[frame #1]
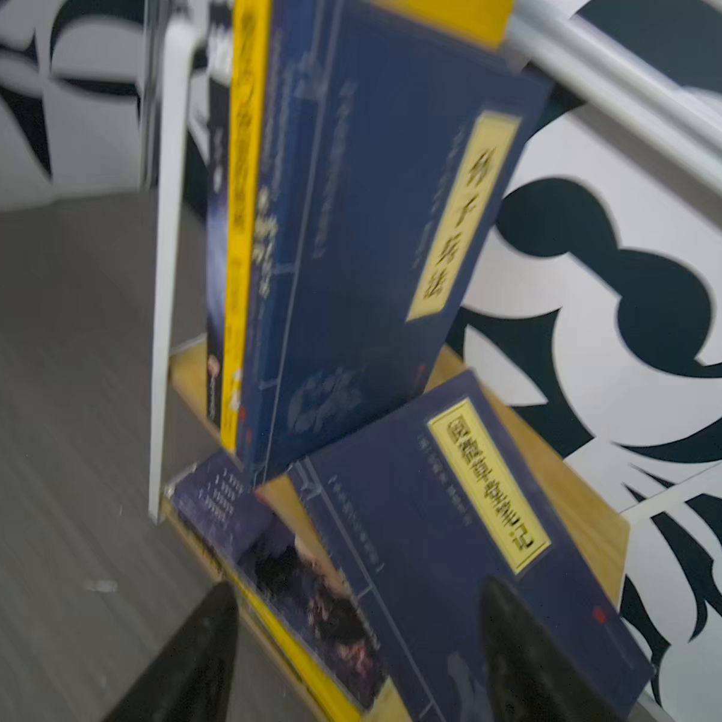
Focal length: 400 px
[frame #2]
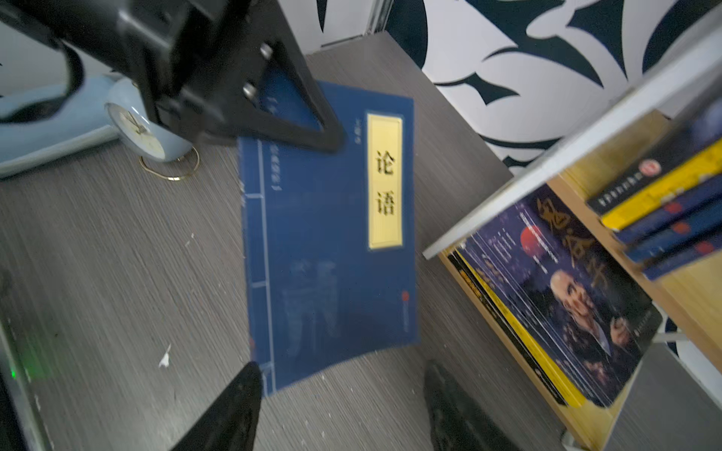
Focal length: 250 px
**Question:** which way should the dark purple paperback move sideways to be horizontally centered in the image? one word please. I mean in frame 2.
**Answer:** Left

